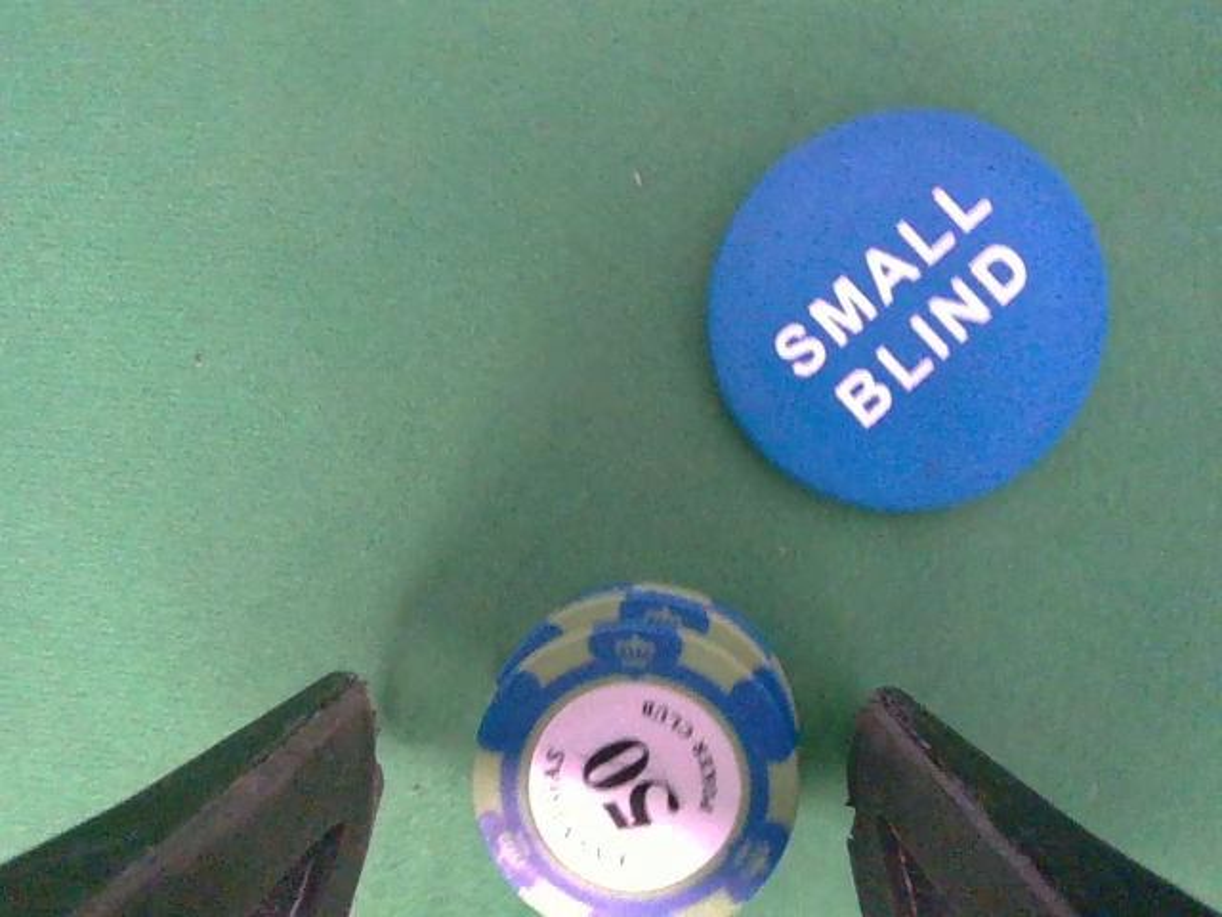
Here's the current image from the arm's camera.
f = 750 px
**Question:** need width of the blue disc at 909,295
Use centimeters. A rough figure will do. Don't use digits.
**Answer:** Five centimetres.

